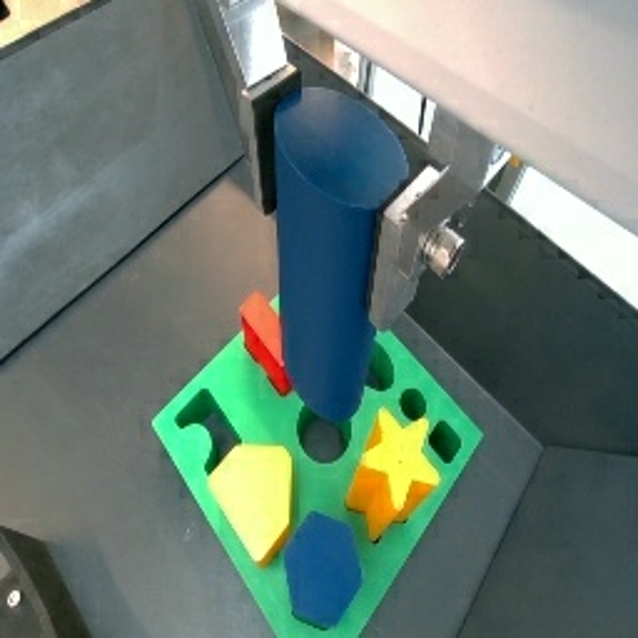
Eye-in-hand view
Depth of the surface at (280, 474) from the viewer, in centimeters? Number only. 30.9
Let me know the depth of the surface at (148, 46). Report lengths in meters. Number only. 0.513
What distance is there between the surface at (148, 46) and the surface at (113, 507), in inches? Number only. 17.1
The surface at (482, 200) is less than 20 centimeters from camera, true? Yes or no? No
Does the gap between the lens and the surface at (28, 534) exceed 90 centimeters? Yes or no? No
